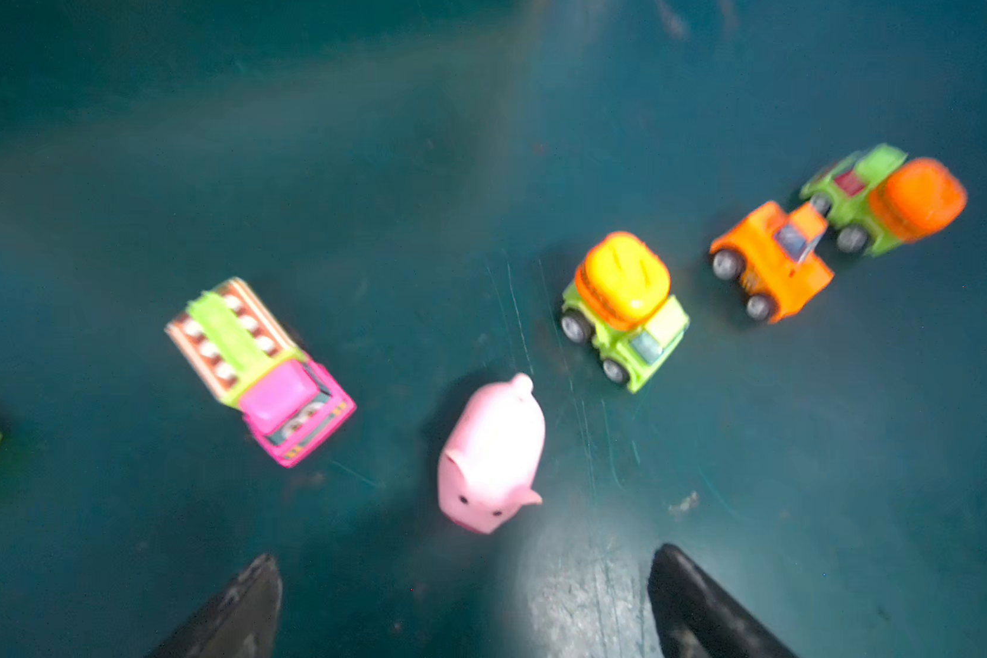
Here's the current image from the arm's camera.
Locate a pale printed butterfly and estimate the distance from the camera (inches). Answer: I don't see any pale printed butterfly in this image.
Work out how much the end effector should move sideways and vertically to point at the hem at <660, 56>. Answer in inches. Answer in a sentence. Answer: This photo doesn't show any hem.
